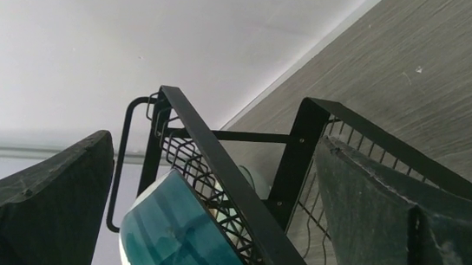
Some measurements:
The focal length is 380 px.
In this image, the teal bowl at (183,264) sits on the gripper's left.
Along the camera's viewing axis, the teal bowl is 185 mm out.
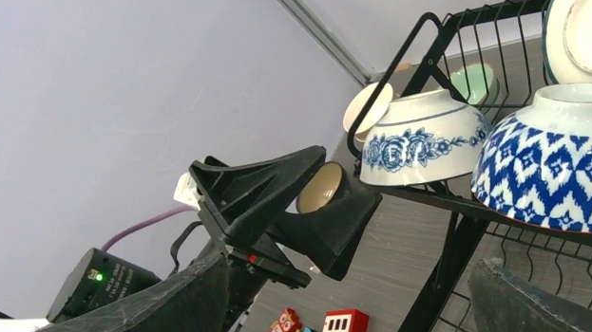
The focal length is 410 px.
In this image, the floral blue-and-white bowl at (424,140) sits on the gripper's right.
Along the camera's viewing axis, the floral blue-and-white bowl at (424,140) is 288 mm out.
